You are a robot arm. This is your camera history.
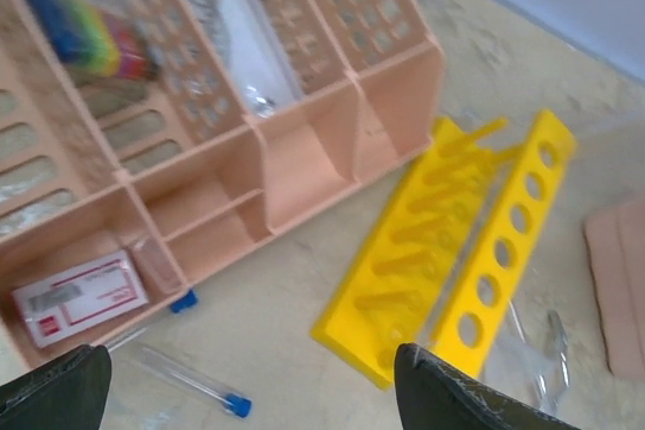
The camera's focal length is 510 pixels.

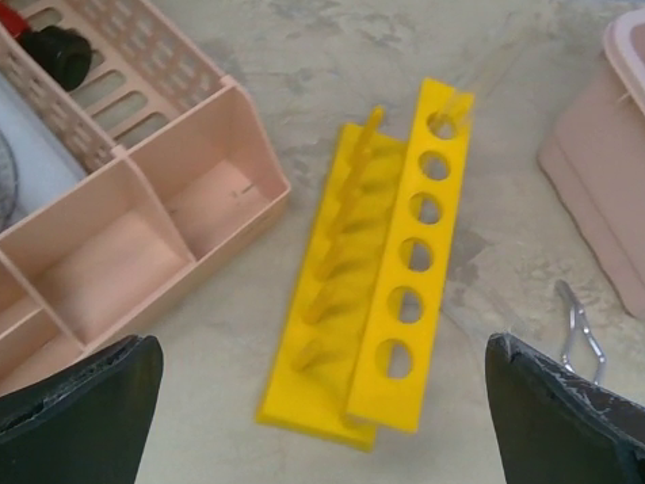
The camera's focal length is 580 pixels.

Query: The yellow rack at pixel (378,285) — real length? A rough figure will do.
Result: Approx. 0.24 m
